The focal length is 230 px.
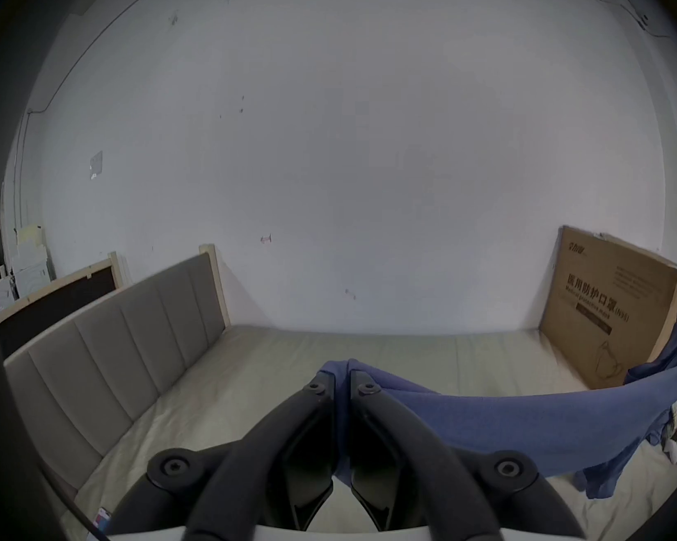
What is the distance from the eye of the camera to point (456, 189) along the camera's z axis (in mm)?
731

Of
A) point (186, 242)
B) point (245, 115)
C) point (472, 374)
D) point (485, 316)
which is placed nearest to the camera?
point (472, 374)

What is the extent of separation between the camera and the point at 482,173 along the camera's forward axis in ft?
2.28

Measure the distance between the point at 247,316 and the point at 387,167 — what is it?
34.07 inches

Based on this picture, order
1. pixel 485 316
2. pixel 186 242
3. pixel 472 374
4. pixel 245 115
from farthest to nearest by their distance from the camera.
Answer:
pixel 186 242 > pixel 485 316 > pixel 245 115 > pixel 472 374

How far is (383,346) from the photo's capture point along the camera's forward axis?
83.6 centimetres

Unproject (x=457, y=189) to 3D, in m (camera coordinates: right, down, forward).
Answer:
(0.424, -0.293, 0.731)

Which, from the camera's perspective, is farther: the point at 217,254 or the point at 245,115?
the point at 217,254

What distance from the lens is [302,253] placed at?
2.910 feet

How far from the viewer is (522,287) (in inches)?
31.37

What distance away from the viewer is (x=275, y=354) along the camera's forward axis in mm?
806

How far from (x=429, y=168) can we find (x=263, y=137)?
0.62m

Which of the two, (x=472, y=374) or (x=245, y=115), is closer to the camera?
(x=472, y=374)

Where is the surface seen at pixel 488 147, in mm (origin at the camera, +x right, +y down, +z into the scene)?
(544, -454, 658)

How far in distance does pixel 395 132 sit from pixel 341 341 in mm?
804

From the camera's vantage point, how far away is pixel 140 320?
1.710 feet

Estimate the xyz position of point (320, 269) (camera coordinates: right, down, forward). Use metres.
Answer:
(-0.069, -0.006, 0.896)

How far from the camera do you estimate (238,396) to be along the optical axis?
1.943 ft

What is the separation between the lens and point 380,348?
831 mm

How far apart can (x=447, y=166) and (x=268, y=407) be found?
96.3cm

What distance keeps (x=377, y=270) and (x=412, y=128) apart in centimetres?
54.0

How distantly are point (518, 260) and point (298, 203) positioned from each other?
0.91 meters

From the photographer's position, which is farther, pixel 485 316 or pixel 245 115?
pixel 485 316
